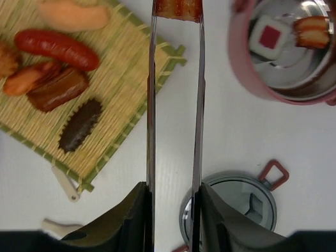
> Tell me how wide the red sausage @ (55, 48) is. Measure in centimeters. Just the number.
2.9
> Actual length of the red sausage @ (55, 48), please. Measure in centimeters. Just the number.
9.1
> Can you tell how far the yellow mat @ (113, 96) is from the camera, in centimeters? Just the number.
31.3
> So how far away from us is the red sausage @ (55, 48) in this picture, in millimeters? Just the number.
271
